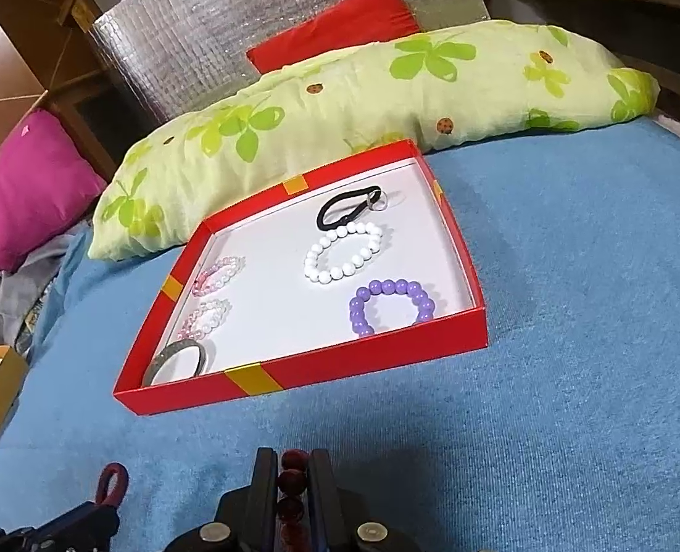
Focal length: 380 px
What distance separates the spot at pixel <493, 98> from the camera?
0.355 meters.
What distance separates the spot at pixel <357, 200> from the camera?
0.372 meters.
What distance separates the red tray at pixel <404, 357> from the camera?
0.201 meters.
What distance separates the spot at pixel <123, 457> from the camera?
0.227 meters.
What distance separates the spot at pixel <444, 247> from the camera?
0.268 meters.
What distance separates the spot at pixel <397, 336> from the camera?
0.191 meters.
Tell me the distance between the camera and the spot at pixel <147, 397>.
0.236 meters.
